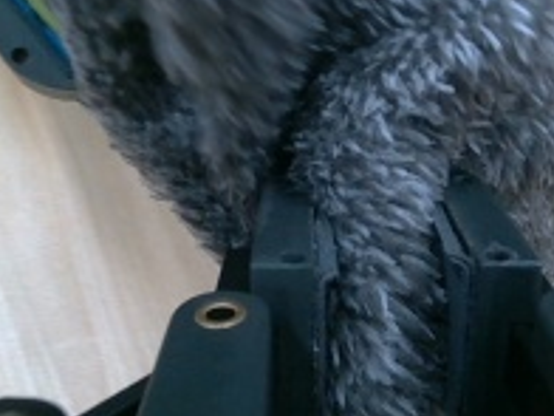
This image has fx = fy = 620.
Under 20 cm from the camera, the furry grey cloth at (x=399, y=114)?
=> Yes.
